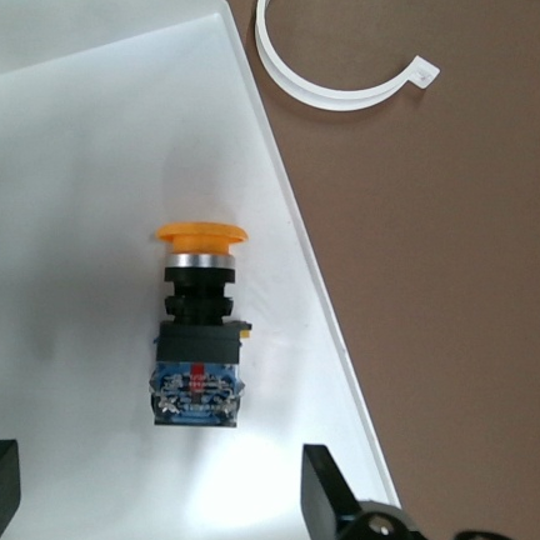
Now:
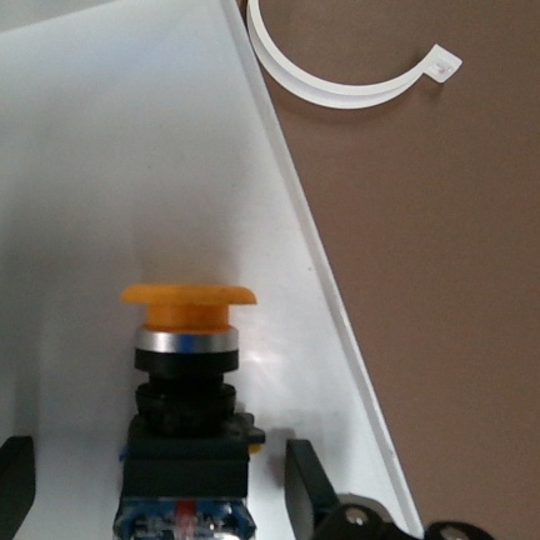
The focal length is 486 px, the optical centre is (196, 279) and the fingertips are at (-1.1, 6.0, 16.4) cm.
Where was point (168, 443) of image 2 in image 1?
[187, 328]
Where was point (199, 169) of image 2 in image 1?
[209, 151]
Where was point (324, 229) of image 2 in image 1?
[305, 201]
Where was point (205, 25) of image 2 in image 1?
[215, 49]
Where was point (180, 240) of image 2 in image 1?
[196, 200]
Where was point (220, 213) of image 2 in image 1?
[225, 182]
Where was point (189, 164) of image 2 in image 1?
[202, 147]
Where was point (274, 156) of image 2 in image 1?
[264, 142]
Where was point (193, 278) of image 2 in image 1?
[204, 220]
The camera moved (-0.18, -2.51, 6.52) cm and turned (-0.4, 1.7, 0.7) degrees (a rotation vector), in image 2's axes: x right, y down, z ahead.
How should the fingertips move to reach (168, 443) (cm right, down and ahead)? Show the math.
In image 1: (187, 328)
Lens distortion: small
With the camera's turn undone = (187, 328) rotated by (0.4, -1.7, -0.7) degrees = (173, 325)
Shift in y = 325 - 443 = -118 px
Pixels from centre = 325 - 279 = 46 px
Depth = (focal length · move down - pixels from centre · move ahead) / shift = (486 · (-2.51) - 46 · 6.52) / (-118) = (-1219.86 - 299.92) / (-118) = -1519.78 / (-118) = 12.9 cm
Right of the camera = (x - centre x) · depth / focal length = (168 - 196) · 12.9 / 486 = -0.7 cm
Down from the camera = (y - centre y) · depth / focal length = (443 - 279) · 12.9 / 486 = 4.4 cm
Offset = (right, down, depth) - fingertips = (-0.7, 4.4, 12.9) - (-1.1, 6.0, 16.4) = (0.4, -1.6, -3.5) cm
Is that point where the fingertips would close? no
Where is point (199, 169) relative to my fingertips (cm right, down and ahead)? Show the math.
In image 1: (209, 151)
Lens distortion: small
With the camera's turn undone = (209, 151) rotated by (0.4, -1.7, -0.7) degrees = (193, 147)
Shift in y = 147 - 169 = -22 px
Pixels from centre = 147 - 279 = -132 px
Depth = (focal length · move down - pixels from centre · move ahead) / shift = (486 · (-2.51) - (-132) · 6.52) / (-22) = (-1219.86 - (-860.64)) / (-22) = -359.22 / (-22) = 16.3 cm
Right of the camera = (x - centre x) · depth / focal length = (199 - 196) · 16.3 / 486 = 0.1 cm
Down from the camera = (y - centre y) · depth / focal length = (169 - 279) · 16.3 / 486 = -3.7 cm
Offset = (right, down, depth) - fingertips = (0.1, -3.7, 16.3) - (-1.1, 6.0, 16.4) = (1.2, -9.7, -0.1) cm
Is that point where the fingertips would close? no
